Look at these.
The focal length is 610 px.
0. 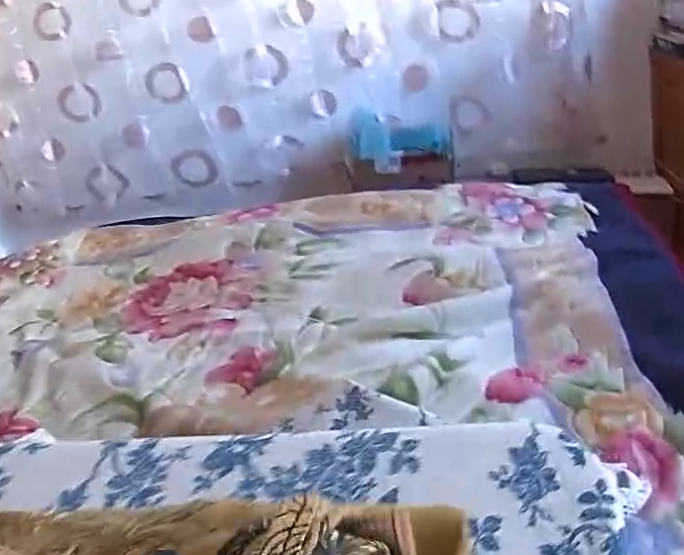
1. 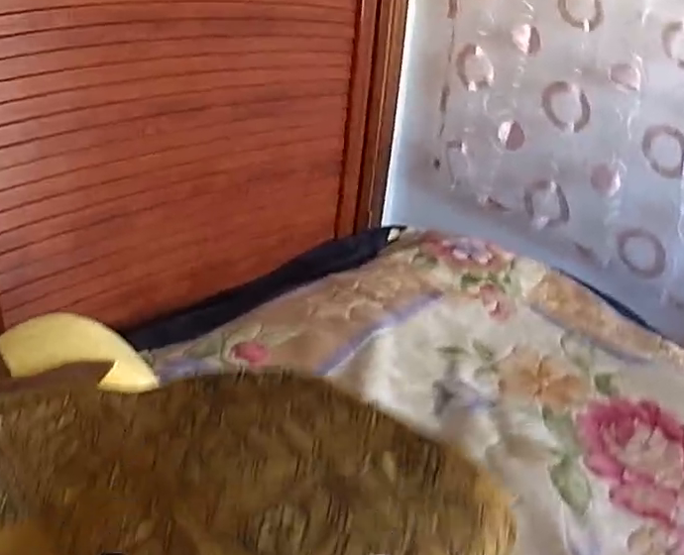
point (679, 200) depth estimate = 4.8 feet.
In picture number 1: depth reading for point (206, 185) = 2.8 feet.
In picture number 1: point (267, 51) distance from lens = 2.7 feet.
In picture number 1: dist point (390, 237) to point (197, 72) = 1.7 feet.
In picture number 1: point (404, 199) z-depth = 6.5 feet.
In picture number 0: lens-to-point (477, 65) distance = 5.9 feet.
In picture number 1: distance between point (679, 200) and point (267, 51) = 3.8 feet.
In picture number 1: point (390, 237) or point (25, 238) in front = Point (25, 238).
